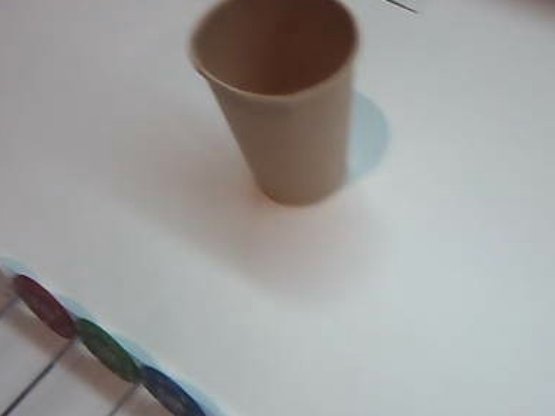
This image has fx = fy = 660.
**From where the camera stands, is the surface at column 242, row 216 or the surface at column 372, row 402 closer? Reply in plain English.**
Between the surface at column 242, row 216 and the surface at column 372, row 402, the one closer to the camera is the surface at column 372, row 402.

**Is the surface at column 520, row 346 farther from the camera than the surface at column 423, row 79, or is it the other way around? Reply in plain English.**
Of the pair the surface at column 520, row 346 and the surface at column 423, row 79, the one farther out is the surface at column 423, row 79.

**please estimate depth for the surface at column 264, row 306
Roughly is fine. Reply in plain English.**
The range from the camera to the surface at column 264, row 306 is 0.33 metres.

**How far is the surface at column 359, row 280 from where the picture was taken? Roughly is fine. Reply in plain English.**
The camera sees the surface at column 359, row 280 at a depth of 0.33 metres.

